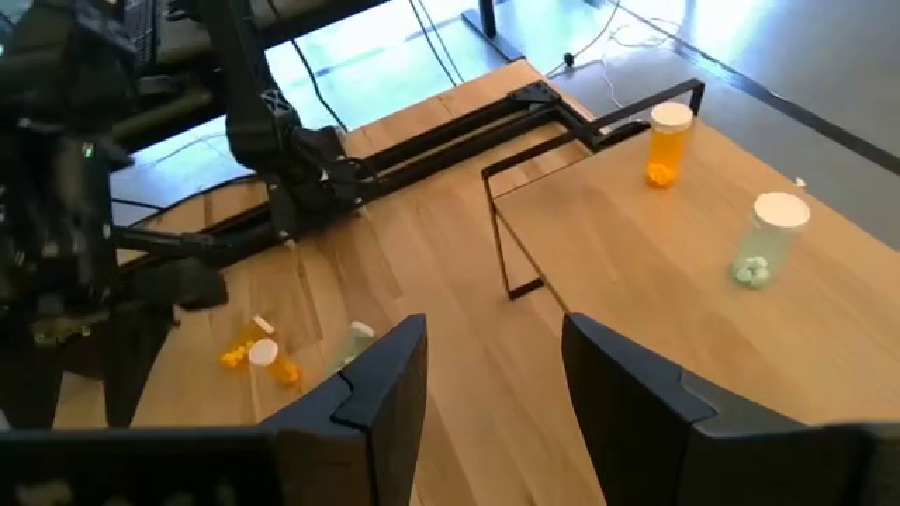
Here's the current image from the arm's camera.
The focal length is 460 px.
Which side of the photo, top or bottom, should a crop start from so that the orange bottle seen at x=668, y=145 disappears before the pale green bottle seen at x=769, y=239? top
Which way should the wrist camera pan, left or right, to bring the pale green bottle seen at x=769, y=239 to the middle of the image? right
To retreat from the orange bottle seen at x=668, y=145, should a gripper at the image's centre head left or right in the picture? left
Reading the image from its top edge downward, does the pale green bottle seen at x=769, y=239 come before the orange bottle seen at x=668, y=145? no
Suppose a grasp at the current spot misses the pale green bottle seen at x=769, y=239. Seen from the camera, which side of the empty grasp is the pale green bottle seen at x=769, y=239 on, left or right? right
